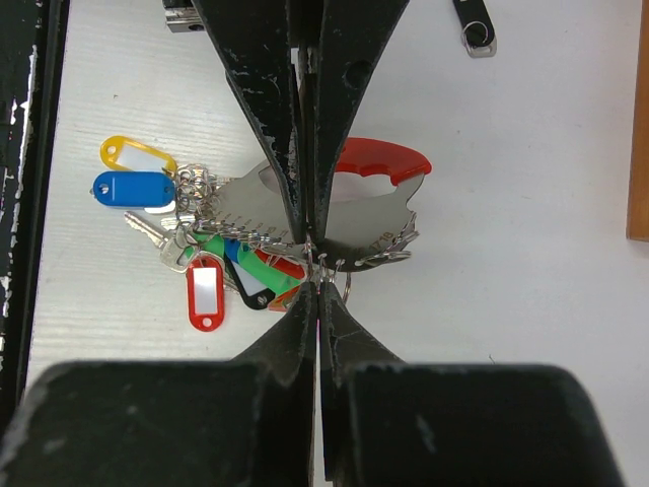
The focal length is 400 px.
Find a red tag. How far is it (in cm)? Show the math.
Location: (204, 271)
Edge pixels: (204, 255), (207, 330)
Size in pixels = √((207 − 204)² + (330 − 255)²) = 75 px
Actual size ≈ 4.8 cm
Distance from the camera = focal length × actual size ÷ size in pixels = 400 × 4.8 ÷ 75 = 25.6 cm
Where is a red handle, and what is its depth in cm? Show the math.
Location: (366, 156)
Edge pixels: (382, 174), (389, 143)
Size in pixels = √((389 − 382)² + (174 − 143)²) = 32 px
Actual size ≈ 1.6 cm
Distance from the camera = focal length × actual size ÷ size in pixels = 400 × 1.6 ÷ 32 = 20.0 cm
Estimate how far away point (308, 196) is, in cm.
14.5
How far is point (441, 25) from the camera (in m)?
0.286
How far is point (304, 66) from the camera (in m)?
0.106
